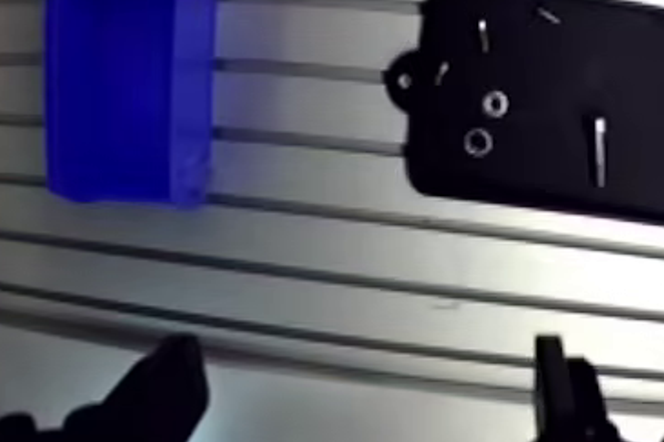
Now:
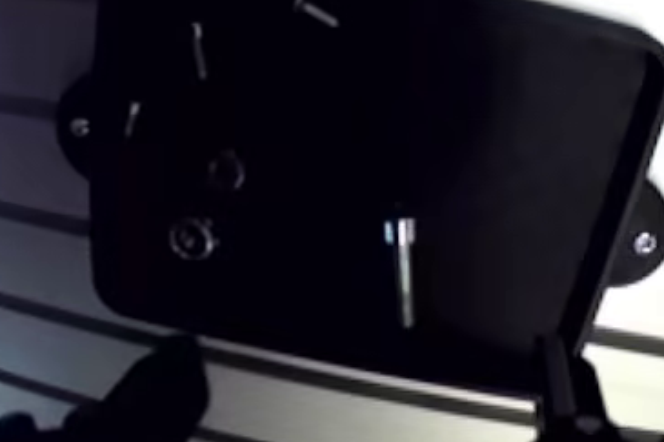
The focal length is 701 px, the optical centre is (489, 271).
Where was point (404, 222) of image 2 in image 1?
[599, 120]
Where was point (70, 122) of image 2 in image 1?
[397, 79]
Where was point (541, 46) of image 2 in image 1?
[660, 29]
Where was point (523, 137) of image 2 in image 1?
[655, 76]
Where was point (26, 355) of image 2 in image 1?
[329, 249]
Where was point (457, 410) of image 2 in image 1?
[629, 252]
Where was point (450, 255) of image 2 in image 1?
[623, 144]
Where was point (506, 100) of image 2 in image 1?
[646, 57]
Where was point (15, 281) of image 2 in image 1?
[333, 191]
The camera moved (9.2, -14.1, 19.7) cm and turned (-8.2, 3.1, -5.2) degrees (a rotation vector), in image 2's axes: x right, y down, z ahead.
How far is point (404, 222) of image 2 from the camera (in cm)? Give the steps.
Same point in image 1: (599, 120)
Lens distortion: small
Without the rotation = (599, 120) rotated by (8.2, -3.1, 5.2) degrees = (582, 22)
Disparity in y = 22 - 222 = -200 px
Pixels from centre = 22 - 271 = -249 px
Depth = (focal length · move down - pixels from centre · move ahead) / disparity = (701 · (-14.1) - (-249) · 19.7) / (-200) = (-9884.1 - (-4905.3)) / (-200) = -4978.8 / (-200) = 24.9 cm
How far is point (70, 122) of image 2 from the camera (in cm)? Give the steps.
Same point in image 1: (397, 79)
Lens distortion: too large to triangulate
Depth by eye ≈ 22.9 cm
